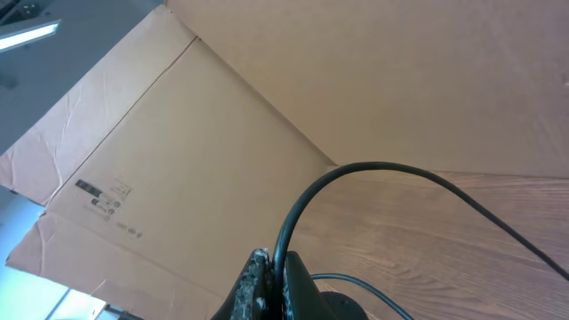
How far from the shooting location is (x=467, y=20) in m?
0.375

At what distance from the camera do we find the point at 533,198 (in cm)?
52.6

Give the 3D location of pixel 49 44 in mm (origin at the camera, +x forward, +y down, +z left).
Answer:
(2409, -966, 1964)

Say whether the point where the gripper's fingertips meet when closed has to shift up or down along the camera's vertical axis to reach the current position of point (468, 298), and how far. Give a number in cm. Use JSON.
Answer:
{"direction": "down", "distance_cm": 21.5}

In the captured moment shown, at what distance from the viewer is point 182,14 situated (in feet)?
2.517

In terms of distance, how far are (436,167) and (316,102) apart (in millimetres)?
343

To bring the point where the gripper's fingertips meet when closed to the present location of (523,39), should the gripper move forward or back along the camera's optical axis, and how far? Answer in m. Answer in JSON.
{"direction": "forward", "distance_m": 0.263}

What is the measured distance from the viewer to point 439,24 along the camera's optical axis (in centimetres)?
39.9

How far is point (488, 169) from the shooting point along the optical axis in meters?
0.604

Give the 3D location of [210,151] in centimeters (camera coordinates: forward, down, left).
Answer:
(94.9, -2.2, 23.6)

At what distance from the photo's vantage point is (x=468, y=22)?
37.7cm

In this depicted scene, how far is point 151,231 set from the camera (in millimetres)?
873

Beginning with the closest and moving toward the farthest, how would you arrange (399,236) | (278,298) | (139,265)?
(278,298), (399,236), (139,265)

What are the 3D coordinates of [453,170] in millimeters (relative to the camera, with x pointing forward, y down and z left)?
(679, 28, -407)

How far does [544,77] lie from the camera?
0.384 metres

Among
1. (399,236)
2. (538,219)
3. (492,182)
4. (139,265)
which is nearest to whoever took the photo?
(538,219)

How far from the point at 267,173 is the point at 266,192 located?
0.067 m

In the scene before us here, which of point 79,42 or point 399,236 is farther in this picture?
point 79,42

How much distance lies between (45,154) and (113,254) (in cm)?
32.9

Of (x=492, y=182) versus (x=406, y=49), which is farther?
(x=492, y=182)

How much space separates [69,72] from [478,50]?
302.2 cm

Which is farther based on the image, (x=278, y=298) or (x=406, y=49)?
(x=406, y=49)

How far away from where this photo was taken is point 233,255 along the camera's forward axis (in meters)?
0.988

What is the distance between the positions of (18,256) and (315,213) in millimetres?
842

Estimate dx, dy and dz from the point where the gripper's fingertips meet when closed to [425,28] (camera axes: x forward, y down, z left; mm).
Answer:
(323, -224, -210)

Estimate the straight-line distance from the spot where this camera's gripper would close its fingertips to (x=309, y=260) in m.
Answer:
0.845

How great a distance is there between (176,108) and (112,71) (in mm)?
201
